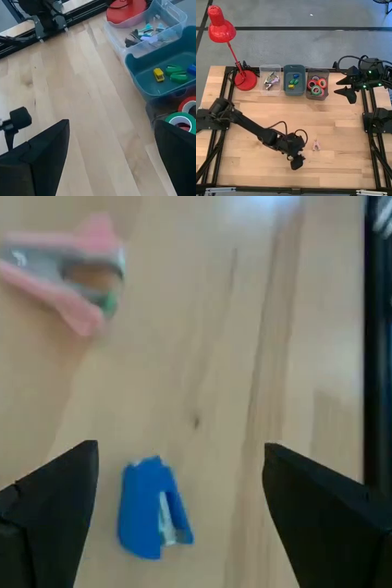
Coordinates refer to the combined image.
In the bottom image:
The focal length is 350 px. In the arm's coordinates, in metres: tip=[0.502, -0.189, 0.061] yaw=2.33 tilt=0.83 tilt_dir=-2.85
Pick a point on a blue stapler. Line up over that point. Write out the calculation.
Blue stapler: at (152, 513)
Going straight down, the gripper lands at: (115, 479)
Offset right in the picture ≈ 0.014 m
Offset up in the picture ≈ -0.014 m
Picture right, in the arm's axes = (cos(yaw), sin(yaw)) = (cos(2.33), sin(2.33)) = (-0.688, 0.725)
Picture up, in the arm's axes = (-sin(yaw), cos(yaw)) = (-0.725, -0.688)
Move = offset right × picture right + offset up × picture up = 0.014 × (-0.688, 0.725) + (-0.014) × (-0.725, -0.688) = (0.001, 0.020) m
Goal = tip + move = (0.502, -0.189) + (0.001, 0.020) = (0.503, -0.169) m
Distance to move = √(0.001² + 0.020²) = 0.02002 m
Already lined up (within 0.02 m)? 0.02002 ≥ 0.02, so no
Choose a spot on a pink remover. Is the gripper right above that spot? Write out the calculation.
Pink remover: at (61, 270)
Going straight down, the gripper lands at: (115, 479)
Offset right in the picture ≈ -0.035 m
Offset up in the picture ≈ 0.092 m
Picture right, in the arm's axes = (cos(yaw), sin(yaw)) = (cos(2.33), sin(2.33)) = (-0.688, 0.725)
Picture up, in the arm's axes = (-sin(yaw), cos(yaw)) = (-0.725, -0.688)
Move = offset right × picture right + offset up × picture up = -0.035 × (-0.688, 0.725) + 0.092 × (-0.725, -0.688) = (-0.043, -0.089) m
Goal = tip + move = (0.502, -0.189) + (-0.043, -0.089) = (0.459, -0.278) m
Distance to move = √((-0.043)² + (-0.089)²) = 0.099 m
Lined up (within 0.02 m)? 0.099 ≥ 0.02, so no
